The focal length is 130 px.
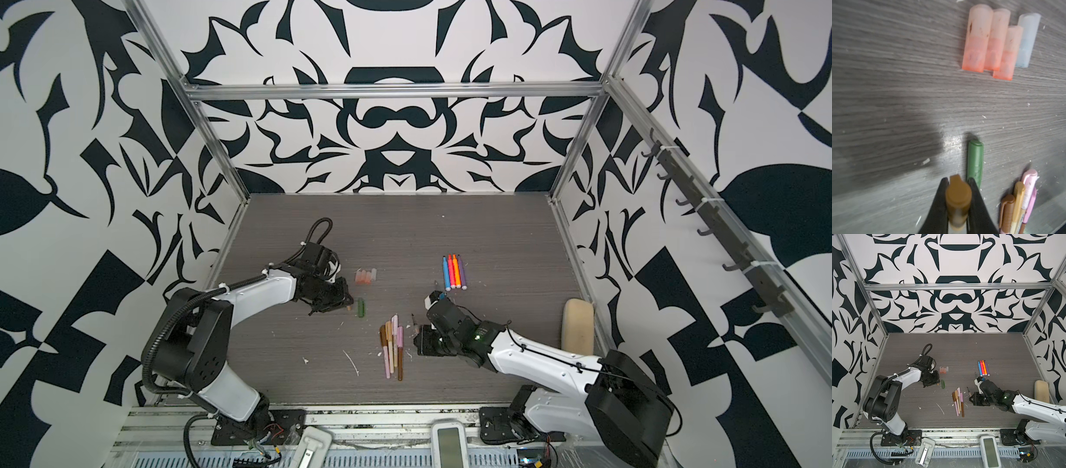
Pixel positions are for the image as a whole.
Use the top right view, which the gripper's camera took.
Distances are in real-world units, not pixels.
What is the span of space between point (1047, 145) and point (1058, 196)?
6.68 inches

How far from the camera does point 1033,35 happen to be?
0.097m

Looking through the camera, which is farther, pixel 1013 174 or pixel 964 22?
pixel 1013 174

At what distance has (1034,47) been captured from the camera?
11.8cm

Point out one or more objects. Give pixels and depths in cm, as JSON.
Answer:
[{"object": "brown cap", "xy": [958, 199], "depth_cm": 6.5}, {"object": "green cap", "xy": [975, 160], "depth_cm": 11.3}]

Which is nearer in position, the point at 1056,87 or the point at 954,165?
the point at 954,165

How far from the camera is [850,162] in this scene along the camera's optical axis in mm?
85

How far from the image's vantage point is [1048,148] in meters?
0.190

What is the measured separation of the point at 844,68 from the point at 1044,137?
22.1 centimetres

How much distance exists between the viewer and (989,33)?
8.3 cm

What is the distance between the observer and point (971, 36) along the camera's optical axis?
8.1cm

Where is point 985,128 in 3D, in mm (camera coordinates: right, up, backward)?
(35, -9, -123)

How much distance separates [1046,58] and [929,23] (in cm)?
12.6

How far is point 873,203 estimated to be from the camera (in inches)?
3.94

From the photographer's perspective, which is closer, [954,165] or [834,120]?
[834,120]

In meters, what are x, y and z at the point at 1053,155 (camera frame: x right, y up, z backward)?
(0.170, -0.059, -0.205)

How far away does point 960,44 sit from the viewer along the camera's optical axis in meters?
0.089

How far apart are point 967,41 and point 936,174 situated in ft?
0.329
